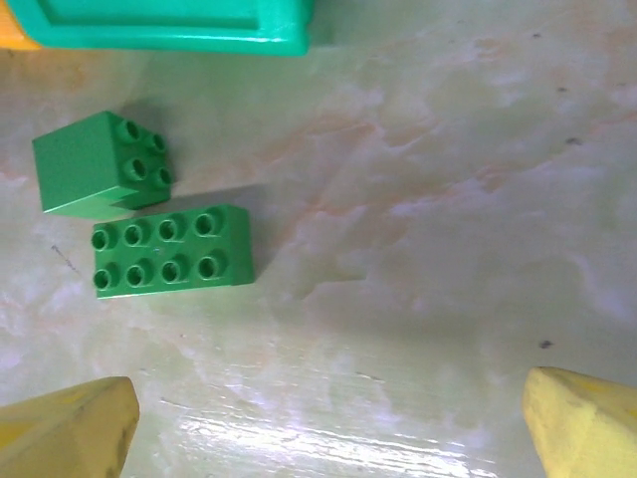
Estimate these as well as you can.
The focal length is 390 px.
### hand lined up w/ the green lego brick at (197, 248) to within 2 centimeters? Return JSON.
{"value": false}

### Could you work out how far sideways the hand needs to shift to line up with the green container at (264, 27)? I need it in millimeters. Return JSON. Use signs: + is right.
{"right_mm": -21}

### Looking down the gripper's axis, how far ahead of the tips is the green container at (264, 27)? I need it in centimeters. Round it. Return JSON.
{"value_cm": 8}

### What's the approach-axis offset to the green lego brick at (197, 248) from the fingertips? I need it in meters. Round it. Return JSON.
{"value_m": 0.06}

